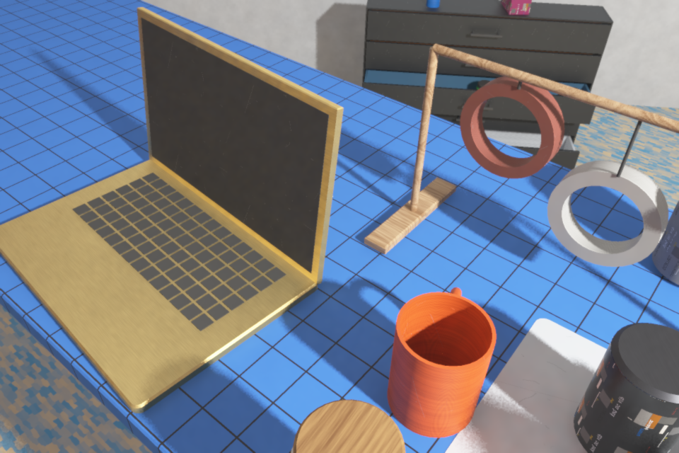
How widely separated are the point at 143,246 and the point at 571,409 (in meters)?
0.471

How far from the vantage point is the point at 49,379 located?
1.543 m

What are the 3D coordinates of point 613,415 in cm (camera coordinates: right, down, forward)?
(21.0, 14.5, 44.9)

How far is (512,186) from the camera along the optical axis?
2.573ft

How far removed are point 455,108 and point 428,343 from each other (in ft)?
5.751

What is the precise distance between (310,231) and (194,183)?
21.0 cm

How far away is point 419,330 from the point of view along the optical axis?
20.65 inches

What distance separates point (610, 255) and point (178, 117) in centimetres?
50.1

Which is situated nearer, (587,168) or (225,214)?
(587,168)

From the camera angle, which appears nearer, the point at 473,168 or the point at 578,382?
the point at 578,382

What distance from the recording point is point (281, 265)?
2.106ft

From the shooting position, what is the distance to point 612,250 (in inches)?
22.89

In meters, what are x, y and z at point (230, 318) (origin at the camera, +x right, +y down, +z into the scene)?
(-0.109, 0.092, 0.583)

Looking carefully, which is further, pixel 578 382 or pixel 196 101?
pixel 196 101

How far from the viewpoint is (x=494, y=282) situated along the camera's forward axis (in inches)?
25.46

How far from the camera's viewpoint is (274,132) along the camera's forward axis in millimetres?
581

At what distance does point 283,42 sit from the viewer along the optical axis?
107.80 inches
